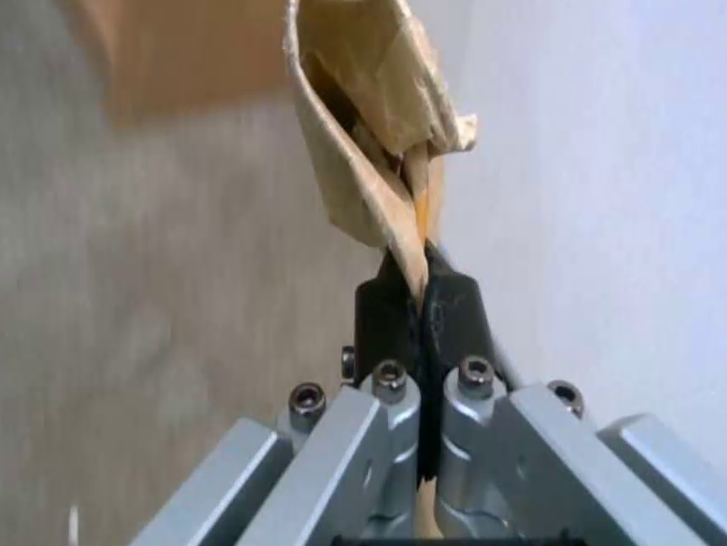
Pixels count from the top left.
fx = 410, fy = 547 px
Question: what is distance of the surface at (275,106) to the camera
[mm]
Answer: 612 millimetres

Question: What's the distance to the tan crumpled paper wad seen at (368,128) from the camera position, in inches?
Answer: 4.8 inches

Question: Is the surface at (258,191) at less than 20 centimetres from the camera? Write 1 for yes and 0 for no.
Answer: 0

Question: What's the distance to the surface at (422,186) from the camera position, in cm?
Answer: 12.9 centimetres

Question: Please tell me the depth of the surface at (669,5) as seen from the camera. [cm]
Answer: 38.5 centimetres

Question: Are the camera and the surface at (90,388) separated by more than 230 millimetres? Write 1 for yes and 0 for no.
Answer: 1

